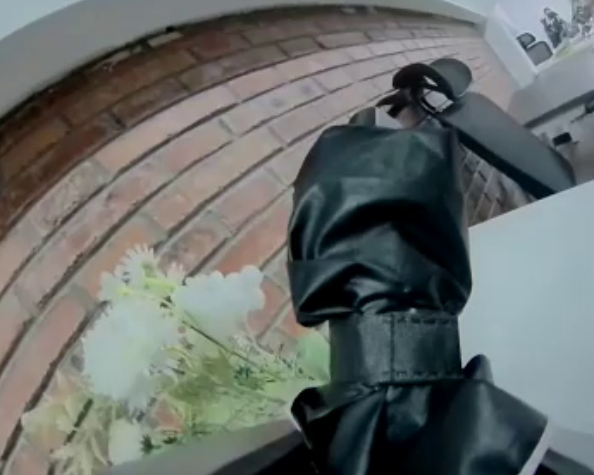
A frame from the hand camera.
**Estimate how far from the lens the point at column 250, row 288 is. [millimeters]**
193 mm.

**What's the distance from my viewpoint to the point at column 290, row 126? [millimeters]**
478 mm.

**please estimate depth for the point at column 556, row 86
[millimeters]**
749 mm.

